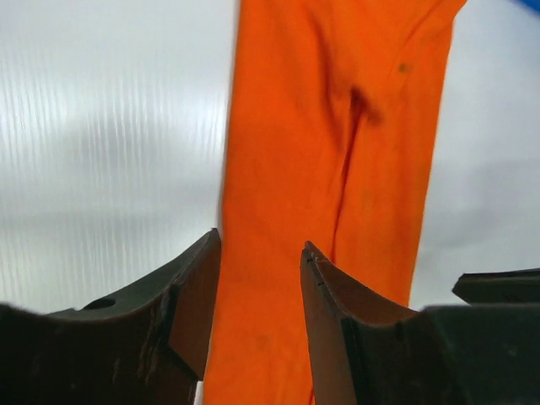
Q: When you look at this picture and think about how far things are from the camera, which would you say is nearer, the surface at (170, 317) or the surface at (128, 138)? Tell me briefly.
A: Pretty sure it's the surface at (170, 317).
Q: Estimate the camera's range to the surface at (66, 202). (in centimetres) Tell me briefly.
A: It's 19.2 cm away.
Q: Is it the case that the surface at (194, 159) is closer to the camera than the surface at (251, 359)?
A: Yep
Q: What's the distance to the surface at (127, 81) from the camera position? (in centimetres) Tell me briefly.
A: Close to 19.6 cm.
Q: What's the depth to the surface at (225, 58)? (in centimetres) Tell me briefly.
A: I'd estimate 22.0 cm.
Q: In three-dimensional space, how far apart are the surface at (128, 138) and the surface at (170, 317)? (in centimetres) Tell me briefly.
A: Around 14.8 cm.
